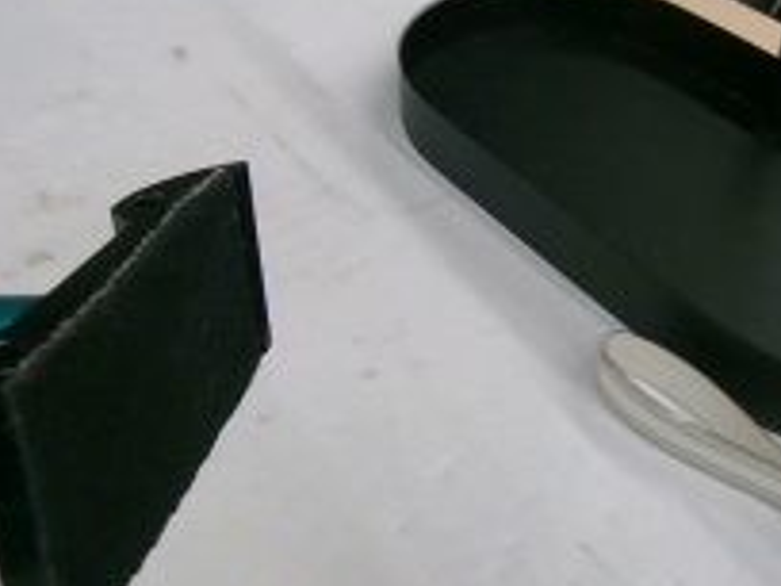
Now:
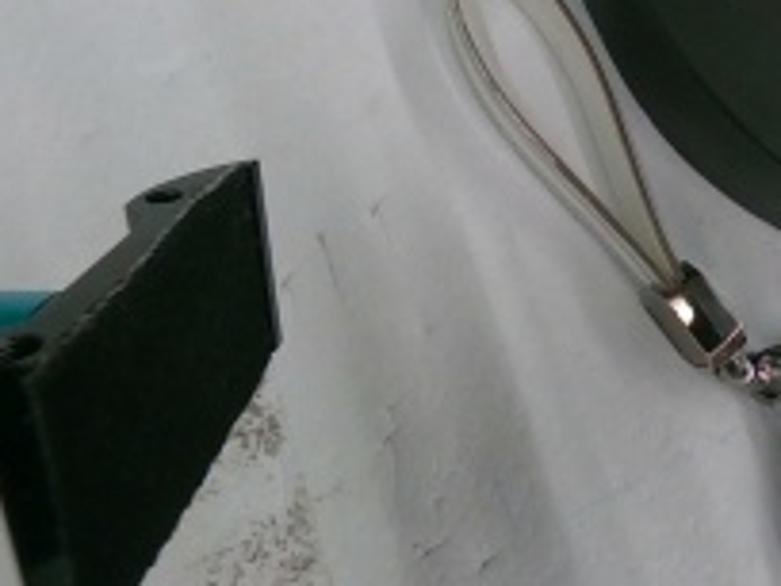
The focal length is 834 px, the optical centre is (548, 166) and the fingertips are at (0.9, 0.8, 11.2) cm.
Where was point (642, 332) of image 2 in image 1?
out of view
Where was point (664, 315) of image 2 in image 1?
out of view
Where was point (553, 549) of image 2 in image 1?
out of view
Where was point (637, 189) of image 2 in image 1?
[766, 439]
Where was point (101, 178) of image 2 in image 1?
[425, 548]
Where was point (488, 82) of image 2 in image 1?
[652, 407]
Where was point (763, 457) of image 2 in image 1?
out of view
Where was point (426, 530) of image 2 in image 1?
out of view
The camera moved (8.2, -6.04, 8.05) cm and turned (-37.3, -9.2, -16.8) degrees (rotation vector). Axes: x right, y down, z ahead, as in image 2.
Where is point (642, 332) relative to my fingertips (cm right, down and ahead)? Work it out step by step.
Match in image 1: out of view, so can't triangulate
Estimated depth ≈ 15.8 cm
Right of the camera = (x - centre x) × depth / focal length = (642 - 548) × 15.8 / 834 = 1.8 cm
Down from the camera = (y - centre y) × depth / focal length = (332 - 166) × 15.8 / 834 = 3.1 cm
Offset = (right, down, depth) - fingertips = (1.8, 3.1, 15.8) - (0.9, 0.8, 11.2) = (0.9, 2.3, 4.6) cm
Between the fingers? no
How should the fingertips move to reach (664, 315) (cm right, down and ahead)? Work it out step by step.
Match in image 1: out of view, so can't triangulate
Estimated depth ≈ 15.2 cm
Right of the camera = (x - centre x) × depth / focal length = (664 - 548) × 15.2 / 834 = 2.1 cm
Down from the camera = (y - centre y) × depth / focal length = (315 - 166) × 15.2 / 834 = 2.7 cm
Offset = (right, down, depth) - fingertips = (2.1, 2.7, 15.2) - (0.9, 0.8, 11.2) = (1.2, 1.9, 4.0) cm
Between the fingers? no
